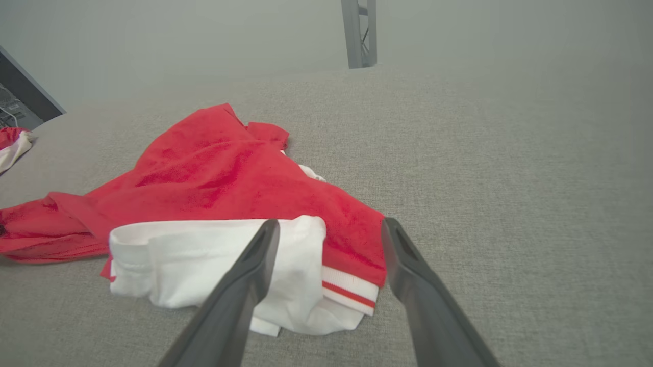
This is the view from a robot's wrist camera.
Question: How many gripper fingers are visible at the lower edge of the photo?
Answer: Two fingers

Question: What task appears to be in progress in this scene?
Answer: A gripper appears to be handling or sorting cloth items on a grey surface.

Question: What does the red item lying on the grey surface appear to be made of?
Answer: Fabric

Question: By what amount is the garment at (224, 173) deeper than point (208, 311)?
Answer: 106 mm

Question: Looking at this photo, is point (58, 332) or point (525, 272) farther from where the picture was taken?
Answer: point (58, 332)

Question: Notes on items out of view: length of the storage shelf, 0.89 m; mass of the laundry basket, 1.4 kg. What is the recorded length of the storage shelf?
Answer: 0.89 m

